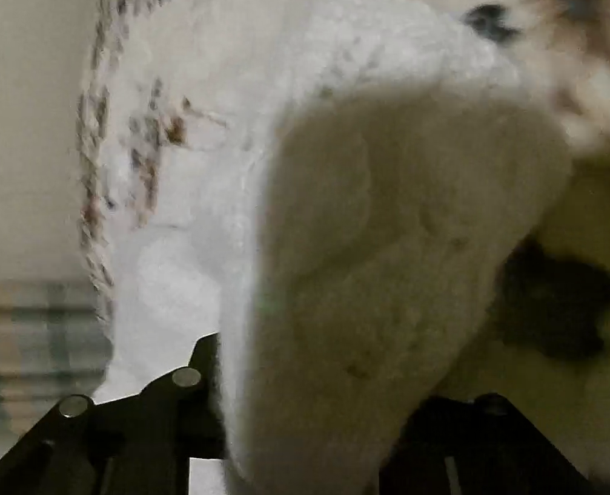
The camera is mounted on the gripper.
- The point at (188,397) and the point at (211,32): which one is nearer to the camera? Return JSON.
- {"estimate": "point at (188,397)"}
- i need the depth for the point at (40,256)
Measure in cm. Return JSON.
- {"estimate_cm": 126.5}
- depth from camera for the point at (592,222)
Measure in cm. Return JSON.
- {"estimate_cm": 8.1}
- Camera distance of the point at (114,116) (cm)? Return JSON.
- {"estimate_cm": 51.9}
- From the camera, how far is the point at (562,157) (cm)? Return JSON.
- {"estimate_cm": 8.2}
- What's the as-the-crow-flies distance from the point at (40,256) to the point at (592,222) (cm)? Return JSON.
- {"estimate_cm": 166.3}
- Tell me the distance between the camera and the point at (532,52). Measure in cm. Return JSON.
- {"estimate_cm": 8.5}
